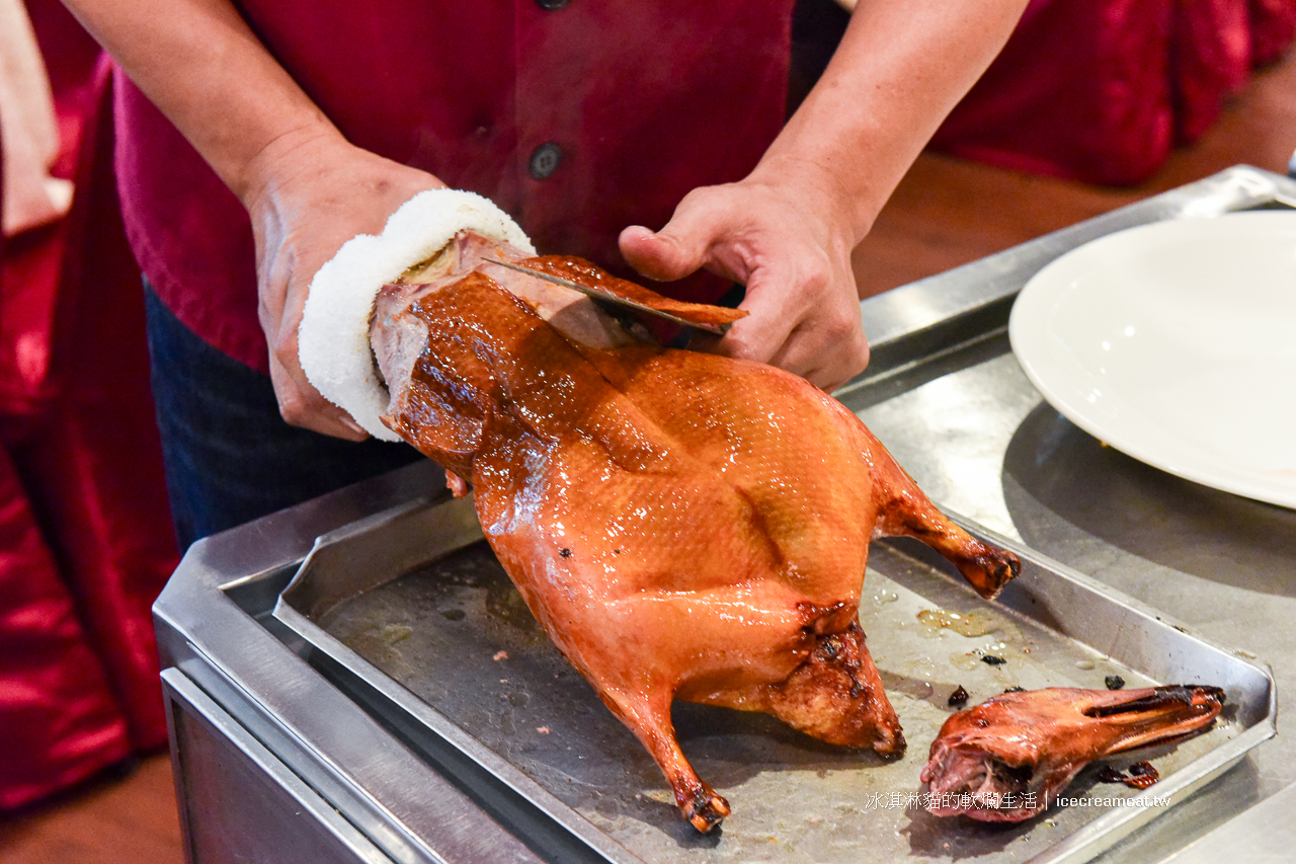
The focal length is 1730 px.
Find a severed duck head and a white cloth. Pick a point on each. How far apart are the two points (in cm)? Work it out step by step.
Severed duck head: pixel (1051, 742), depth ≈ 75.7 cm
White cloth: pixel (361, 286), depth ≈ 86.9 cm
Offset across the image ≈ 38.2 cm
Depth offset = 86.9 − 75.7 = 11.2 cm
Straight-line distance = √(offset across the image² + depth offset²) = √(38.2² + 11.2²) = 39.8 cm
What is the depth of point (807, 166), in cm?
99.6
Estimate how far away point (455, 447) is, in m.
0.865
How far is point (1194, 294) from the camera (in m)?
1.110
